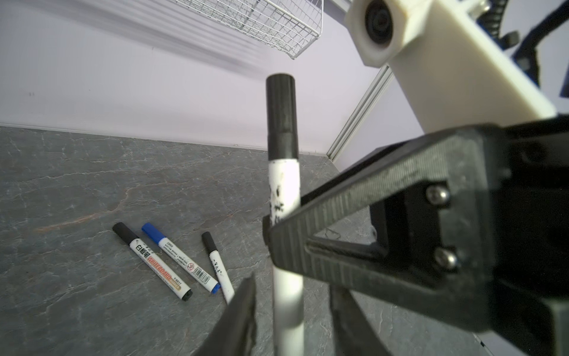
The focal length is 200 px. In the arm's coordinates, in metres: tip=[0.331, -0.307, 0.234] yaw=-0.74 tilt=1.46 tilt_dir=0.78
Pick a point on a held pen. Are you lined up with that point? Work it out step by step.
Held pen: pixel (283, 184)
Where the gripper would land if lowered straight down: (286, 291)
Error right in the image ~ -0.020 m
Error up in the image ~ 0.018 m
Image right, in the arm's axes = (cos(yaw), sin(yaw)) = (cos(-0.74), sin(-0.74)) = (0.738, -0.674)
Image up, in the arm's axes = (-sin(yaw), cos(yaw)) = (0.674, 0.738)
Move = error right * image right + error up * image up = -0.020 * (0.738, -0.674) + 0.018 * (0.674, 0.738) = (-0.003, 0.027) m
Goal = tip + move = (0.331, -0.307) + (-0.003, 0.027) = (0.328, -0.280) m
Length of the move = sqrt((-0.003)**2 + 0.027**2) = 0.027 m
Lined up (within 0.02 m)? 0.027 >= 0.02, so no
